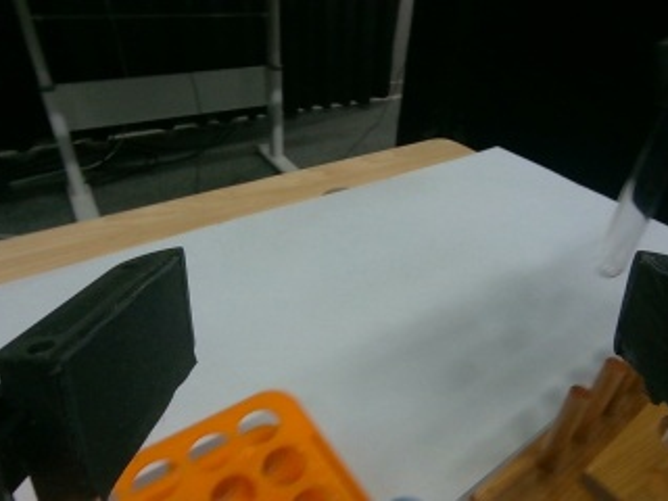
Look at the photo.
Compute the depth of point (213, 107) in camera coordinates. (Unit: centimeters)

It's 173.2 cm away.

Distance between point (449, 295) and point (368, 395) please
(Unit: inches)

Looks like 4.7 in.

